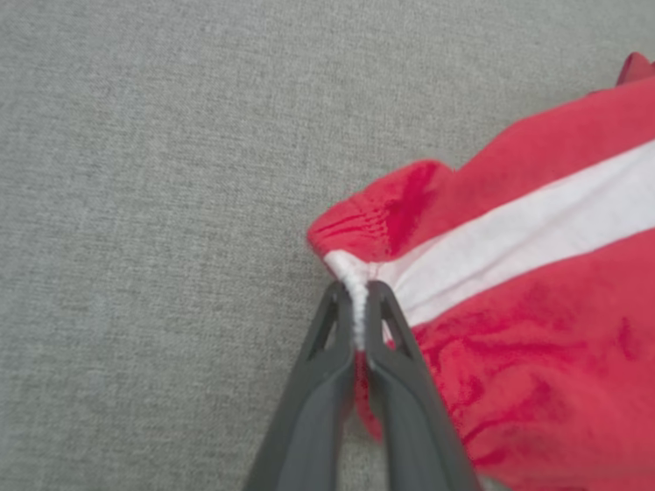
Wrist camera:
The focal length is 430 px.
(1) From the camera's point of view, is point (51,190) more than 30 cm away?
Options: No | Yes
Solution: No
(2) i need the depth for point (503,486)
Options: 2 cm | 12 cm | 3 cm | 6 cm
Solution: 12 cm
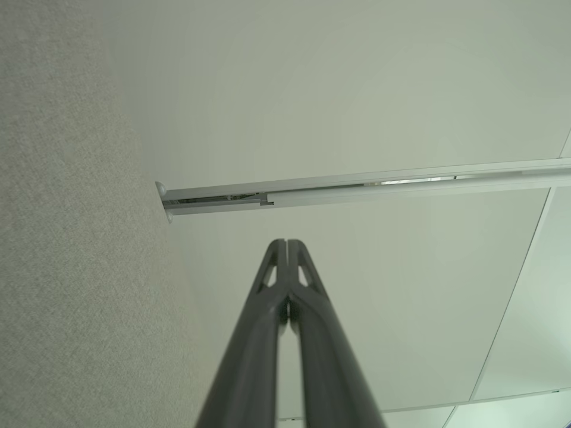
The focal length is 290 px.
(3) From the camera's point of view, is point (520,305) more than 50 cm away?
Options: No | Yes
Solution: Yes
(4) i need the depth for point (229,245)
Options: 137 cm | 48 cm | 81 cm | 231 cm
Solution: 81 cm
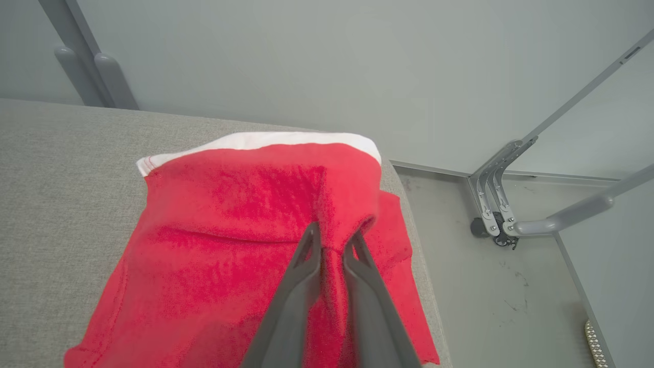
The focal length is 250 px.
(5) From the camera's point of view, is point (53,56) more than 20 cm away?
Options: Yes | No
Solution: Yes
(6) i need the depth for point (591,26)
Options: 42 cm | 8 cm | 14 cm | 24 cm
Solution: 42 cm
